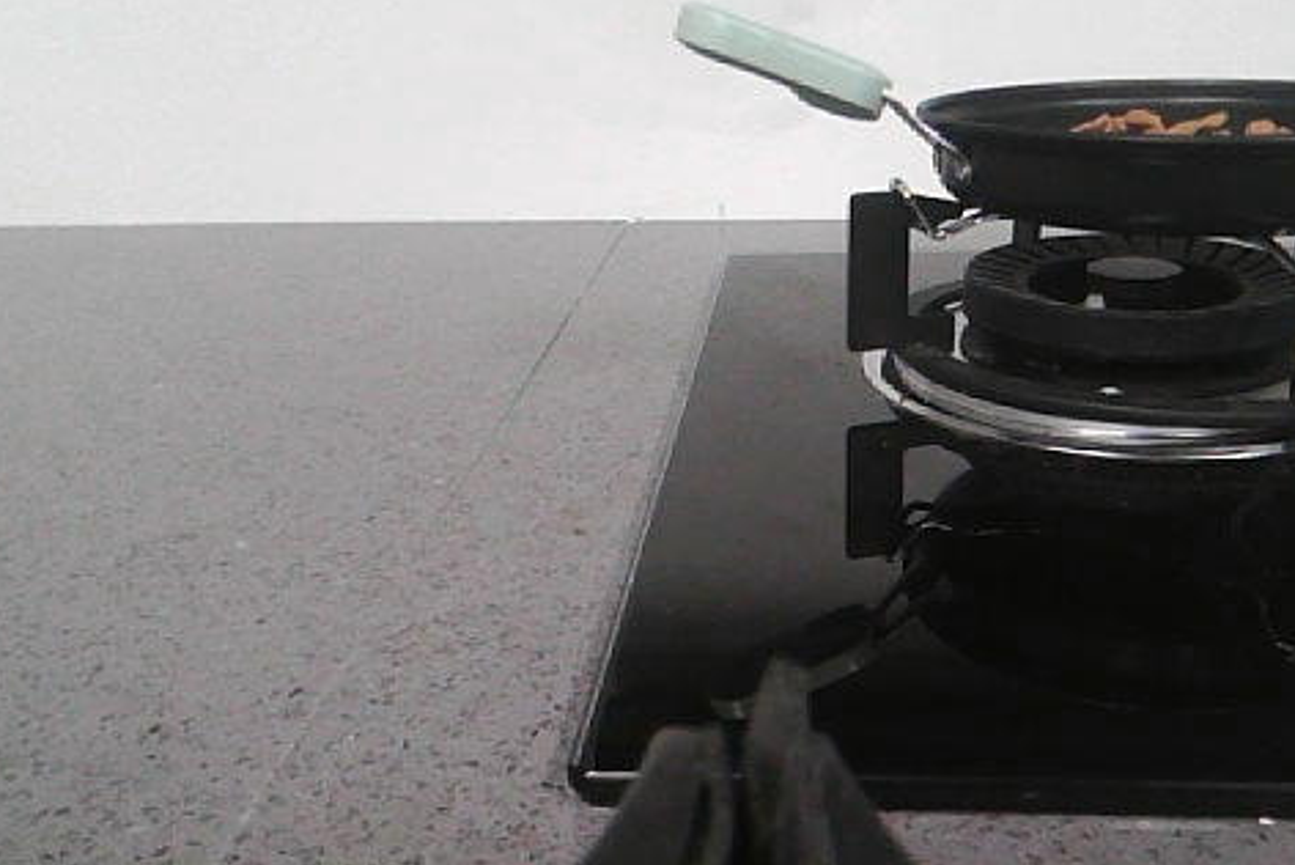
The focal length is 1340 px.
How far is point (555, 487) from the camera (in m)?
0.39
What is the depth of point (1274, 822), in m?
0.24
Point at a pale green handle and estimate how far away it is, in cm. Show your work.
Location: (783, 56)
Endpoints: (675, 22), (888, 102)
Span in pixels = sqrt((888 - 675)^2 + (102 - 22)^2) = 228 px
Physical span: about 6.5 cm
Depth = focal length * physical span / span in pixels = 1340 * 6.5 / 228 = 38.2 cm
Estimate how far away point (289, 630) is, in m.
0.32
